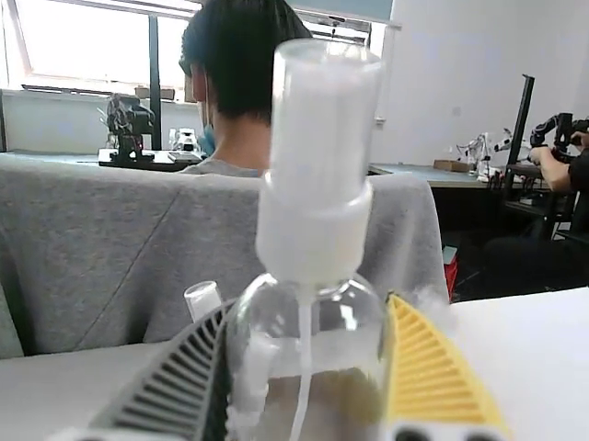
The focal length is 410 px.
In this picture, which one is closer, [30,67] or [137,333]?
[137,333]

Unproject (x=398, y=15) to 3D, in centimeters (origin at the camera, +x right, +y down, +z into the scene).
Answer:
(66.6, -134.8, 271.7)

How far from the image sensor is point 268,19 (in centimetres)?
47.5

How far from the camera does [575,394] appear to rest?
0.380 metres

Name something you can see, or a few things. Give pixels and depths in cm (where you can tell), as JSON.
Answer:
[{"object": "window", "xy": [84, 41]}, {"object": "dark-topped desk", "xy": [433, 169]}, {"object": "bare white wall", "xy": [451, 74], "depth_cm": 287.2}]

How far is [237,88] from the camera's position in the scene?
1.611 feet

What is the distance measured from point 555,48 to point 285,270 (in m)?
3.576

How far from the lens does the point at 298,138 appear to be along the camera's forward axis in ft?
0.252

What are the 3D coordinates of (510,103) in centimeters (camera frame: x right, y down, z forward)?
(153.6, -84.8, 298.4)

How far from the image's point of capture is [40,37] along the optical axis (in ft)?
8.058

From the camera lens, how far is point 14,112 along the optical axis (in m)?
2.492

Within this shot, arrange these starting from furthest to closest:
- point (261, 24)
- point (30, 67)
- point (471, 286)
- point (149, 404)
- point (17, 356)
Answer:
point (30, 67), point (471, 286), point (261, 24), point (17, 356), point (149, 404)

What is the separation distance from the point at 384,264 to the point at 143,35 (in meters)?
2.644

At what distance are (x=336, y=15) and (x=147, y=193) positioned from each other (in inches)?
103.78

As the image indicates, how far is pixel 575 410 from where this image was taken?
358 mm

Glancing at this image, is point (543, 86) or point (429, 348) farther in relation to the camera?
point (543, 86)

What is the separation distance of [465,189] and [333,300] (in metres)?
2.082

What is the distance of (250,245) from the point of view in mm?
390
